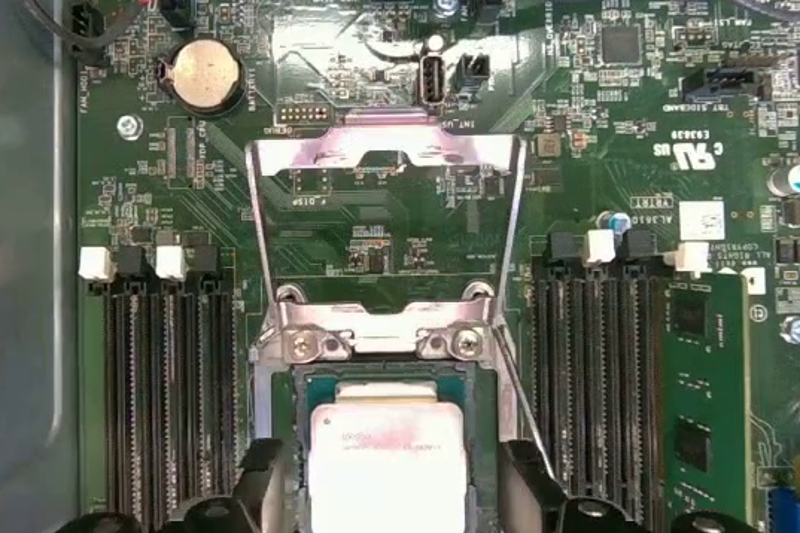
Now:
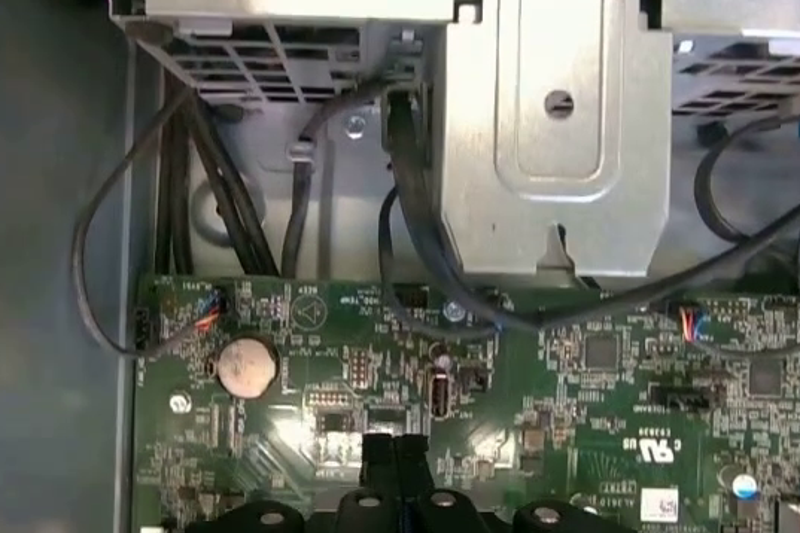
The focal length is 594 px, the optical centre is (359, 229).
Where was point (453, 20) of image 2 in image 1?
out of view
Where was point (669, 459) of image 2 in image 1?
[710, 165]
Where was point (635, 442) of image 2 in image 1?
[668, 148]
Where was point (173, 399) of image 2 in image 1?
[121, 121]
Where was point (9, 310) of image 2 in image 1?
out of view
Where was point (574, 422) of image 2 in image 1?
[594, 126]
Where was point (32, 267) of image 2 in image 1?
out of view
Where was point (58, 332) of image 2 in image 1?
out of view
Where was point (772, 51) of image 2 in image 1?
out of view
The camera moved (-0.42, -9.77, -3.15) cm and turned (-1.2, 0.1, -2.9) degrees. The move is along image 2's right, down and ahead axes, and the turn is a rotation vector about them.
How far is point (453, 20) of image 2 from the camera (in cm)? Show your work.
In image 1: out of view, so can't triangulate
Estimated depth ≈ 12.8 cm
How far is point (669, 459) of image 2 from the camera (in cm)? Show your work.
In image 1: (710, 165)
Lens distortion: small
With the camera's turn undone = (710, 165) rotated by (1.2, -0.1, 2.9) degrees = (712, 170)
Disparity in y = 170 - 459 = -289 px
Pixels from centre = 170 - 229 = -59 px
Depth = (focal length * move down - pixels from centre * move ahead) / disparity = (594 * (-9.77) - (-59) * (-3.15)) / (-289) = (-5803.38 - 185.85) / (-289) = -5989.23 / (-289) = 20.7 cm
